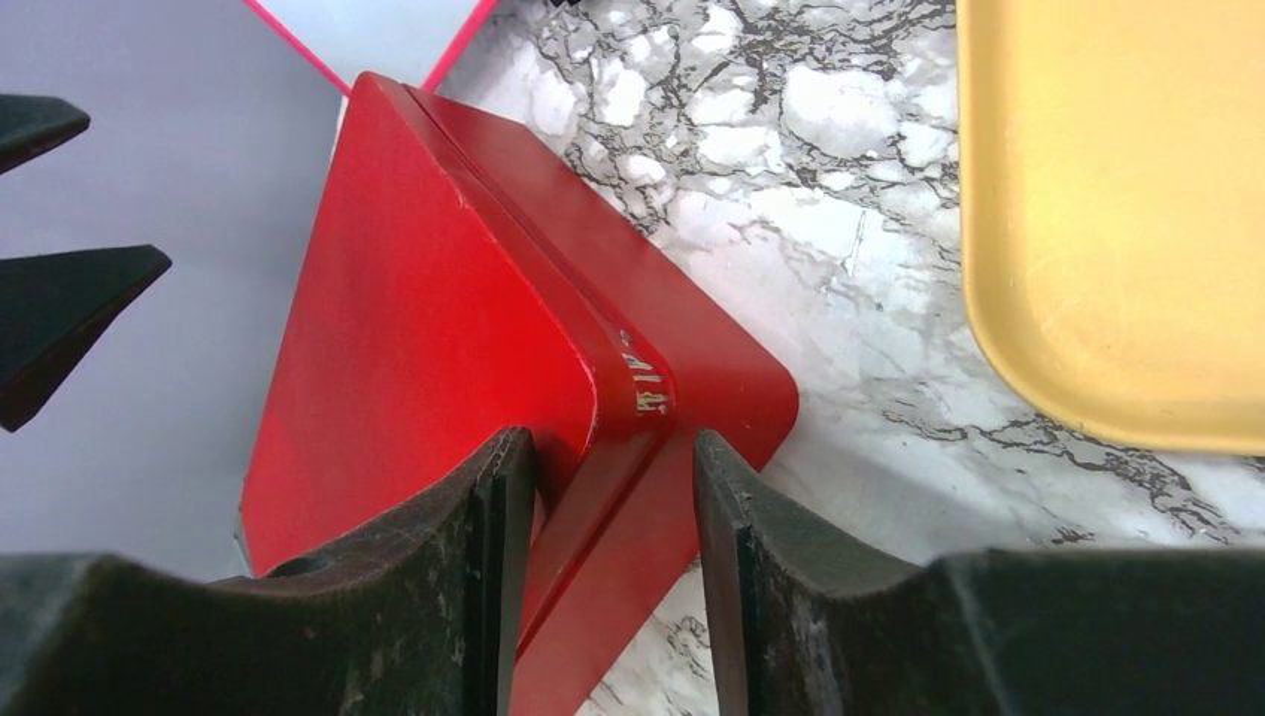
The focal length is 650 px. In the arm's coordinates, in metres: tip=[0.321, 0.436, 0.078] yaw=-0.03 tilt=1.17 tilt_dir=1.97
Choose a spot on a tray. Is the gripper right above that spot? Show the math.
Tray: at (1113, 85)
Going straight down, the gripper lands at: (613, 443)
Offset right in the picture ≈ 0.092 m
Offset up in the picture ≈ 0.074 m
Picture right, in the arm's axes = (cos(yaw), sin(yaw)) = (cos(-0.03), sin(-0.03)) = (1.000, -0.030)
Picture up, in the arm's axes = (-sin(yaw), cos(yaw)) = (0.030, 1.000)
Move = offset right × picture right + offset up × picture up = 0.092 × (1.000, -0.030) + 0.074 × (0.030, 1.000) = (0.094, 0.071) m
New position = tip + move = (0.321, 0.436) + (0.094, 0.071) = (0.415, 0.507) m
Distance to move = √(0.094² + 0.071²) = 0.118 m
Lined up (within 0.02 m)? 0.118 ≥ 0.02, so no
